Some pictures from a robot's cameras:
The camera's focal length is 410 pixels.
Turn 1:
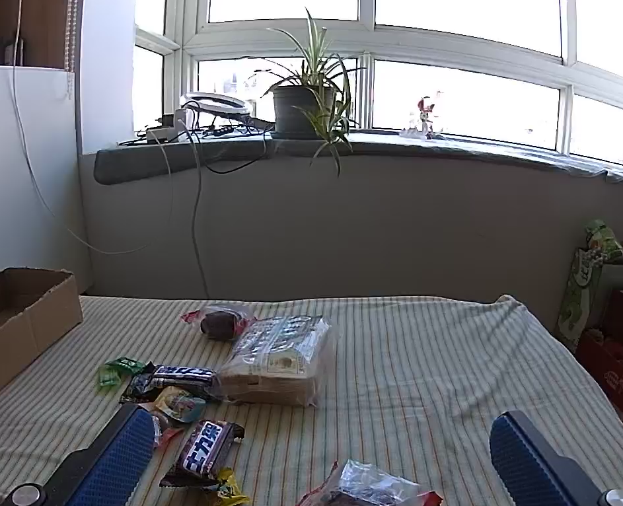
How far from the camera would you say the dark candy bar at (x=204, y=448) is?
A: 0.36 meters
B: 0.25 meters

B: 0.25 meters

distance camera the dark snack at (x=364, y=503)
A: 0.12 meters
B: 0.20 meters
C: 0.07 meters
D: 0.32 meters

B: 0.20 meters

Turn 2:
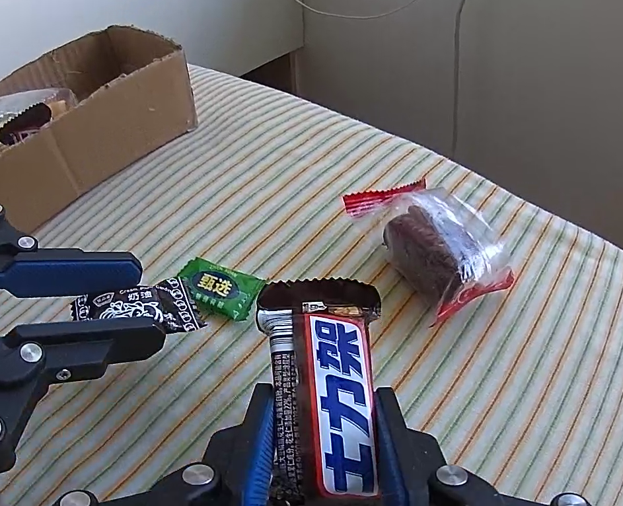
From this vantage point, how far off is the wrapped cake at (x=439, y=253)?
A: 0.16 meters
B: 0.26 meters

A: 0.16 meters

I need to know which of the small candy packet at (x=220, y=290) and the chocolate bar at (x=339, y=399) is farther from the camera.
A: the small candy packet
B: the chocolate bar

A: the small candy packet

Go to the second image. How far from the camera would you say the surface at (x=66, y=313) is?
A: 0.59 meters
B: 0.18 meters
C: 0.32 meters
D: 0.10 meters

B: 0.18 meters

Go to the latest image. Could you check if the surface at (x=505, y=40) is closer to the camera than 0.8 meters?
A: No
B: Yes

B: Yes

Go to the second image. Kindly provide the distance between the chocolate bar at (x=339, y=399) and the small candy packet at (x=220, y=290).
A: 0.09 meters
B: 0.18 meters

A: 0.09 meters

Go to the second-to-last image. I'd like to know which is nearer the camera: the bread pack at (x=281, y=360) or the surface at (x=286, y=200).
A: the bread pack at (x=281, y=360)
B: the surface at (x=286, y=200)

A: the bread pack at (x=281, y=360)

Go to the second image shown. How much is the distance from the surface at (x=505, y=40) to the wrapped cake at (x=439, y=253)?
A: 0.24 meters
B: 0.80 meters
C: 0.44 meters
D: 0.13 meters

C: 0.44 meters

